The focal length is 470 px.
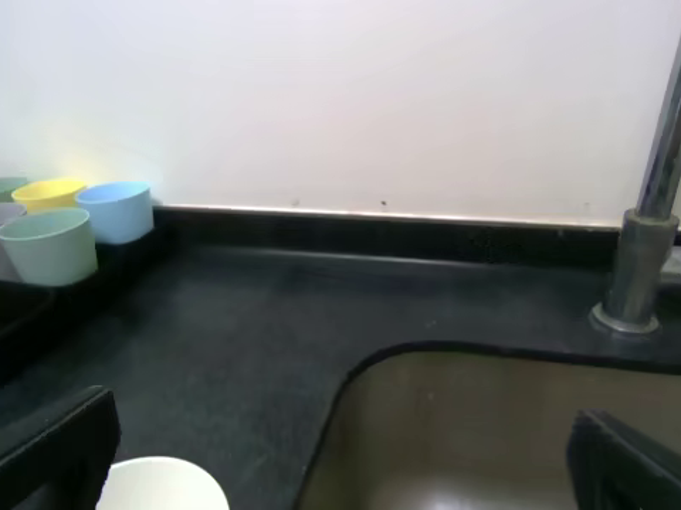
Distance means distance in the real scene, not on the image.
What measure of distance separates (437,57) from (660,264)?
26.2 centimetres

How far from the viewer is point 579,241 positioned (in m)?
0.465

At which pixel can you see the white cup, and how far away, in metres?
(162, 486), 0.189 metres

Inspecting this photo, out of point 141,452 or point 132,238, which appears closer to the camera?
point 141,452

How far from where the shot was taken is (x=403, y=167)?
48.6 cm

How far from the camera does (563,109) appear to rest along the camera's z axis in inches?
17.06

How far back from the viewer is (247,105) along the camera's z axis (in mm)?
494

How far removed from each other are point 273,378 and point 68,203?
13.24 inches

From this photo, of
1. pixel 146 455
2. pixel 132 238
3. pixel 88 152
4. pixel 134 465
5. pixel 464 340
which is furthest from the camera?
pixel 88 152

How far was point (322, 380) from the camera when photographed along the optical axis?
0.346m

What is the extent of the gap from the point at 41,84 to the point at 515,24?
51.8cm

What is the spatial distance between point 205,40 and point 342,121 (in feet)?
0.534

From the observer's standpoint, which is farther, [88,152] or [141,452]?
[88,152]

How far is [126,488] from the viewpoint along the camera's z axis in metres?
0.186

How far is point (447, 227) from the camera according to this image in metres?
0.488

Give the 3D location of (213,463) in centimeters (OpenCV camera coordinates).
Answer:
(-7.8, 12.9, 28.3)

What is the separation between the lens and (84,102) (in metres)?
0.537

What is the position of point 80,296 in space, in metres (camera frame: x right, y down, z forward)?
(-0.236, 0.038, 0.421)
